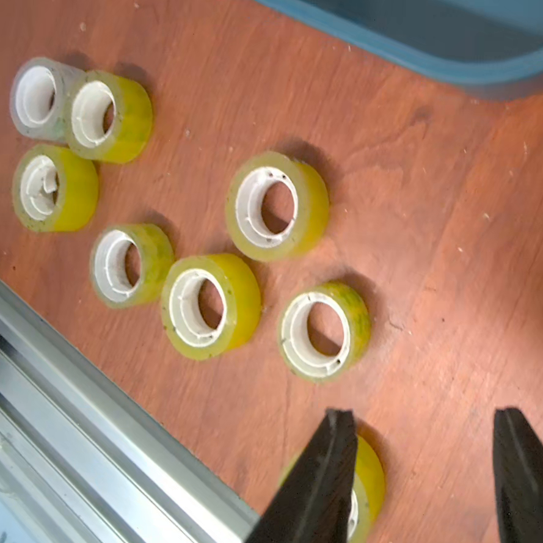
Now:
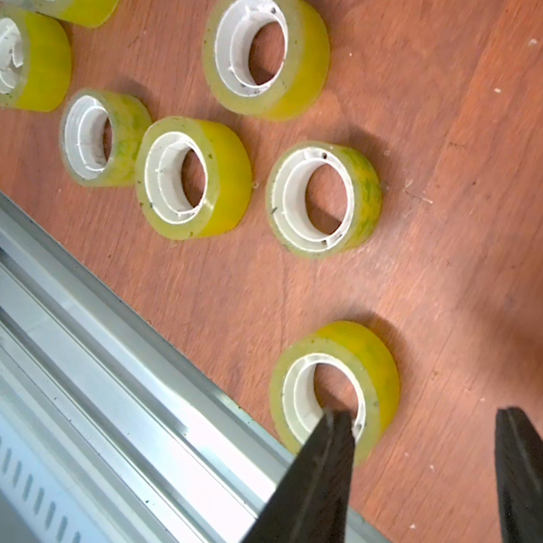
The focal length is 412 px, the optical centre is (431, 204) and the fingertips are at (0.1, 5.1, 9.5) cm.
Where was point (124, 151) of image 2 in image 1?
[149, 278]
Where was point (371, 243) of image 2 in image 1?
[361, 363]
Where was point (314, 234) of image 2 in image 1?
[315, 359]
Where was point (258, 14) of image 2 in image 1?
[272, 179]
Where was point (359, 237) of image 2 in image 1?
[352, 362]
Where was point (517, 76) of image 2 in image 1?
[474, 240]
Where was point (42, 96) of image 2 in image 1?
[71, 221]
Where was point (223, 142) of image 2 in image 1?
[240, 279]
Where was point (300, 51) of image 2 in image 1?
[307, 215]
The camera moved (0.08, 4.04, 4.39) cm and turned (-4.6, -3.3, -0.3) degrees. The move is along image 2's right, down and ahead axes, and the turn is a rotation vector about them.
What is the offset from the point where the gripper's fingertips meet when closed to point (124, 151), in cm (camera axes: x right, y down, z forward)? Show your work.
Match in image 1: (149, 278)
Lens distortion: small, but non-square pixels can throw off triangulation
Depth ≈ 18.4 cm
Right of the camera ≈ -13.8 cm
Down from the camera ≈ -2.2 cm
From the fingertips = (right, down, depth) - fingertips = (-13.8, -2.2, 18.4) - (0.1, 5.1, 9.5) = (-13.9, -7.3, 8.9) cm
Is that point where the fingertips would close? no
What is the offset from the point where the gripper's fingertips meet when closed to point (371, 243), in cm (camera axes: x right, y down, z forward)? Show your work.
Match in image 1: (361, 363)
Lens distortion: small, but non-square pixels can throw off triangulation
Depth ≈ 15.7 cm
Right of the camera = (x - centre x) · depth / focal length = (371 - 431) · 15.7 / 412 = -2.3 cm
Down from the camera = (y - centre y) · depth / focal length = (243 - 204) · 15.7 / 412 = 1.5 cm
From the fingertips = (right, down, depth) - fingertips = (-2.3, 1.5, 15.7) - (0.1, 5.1, 9.5) = (-2.4, -3.6, 6.2) cm
Is that point where the fingertips would close? no
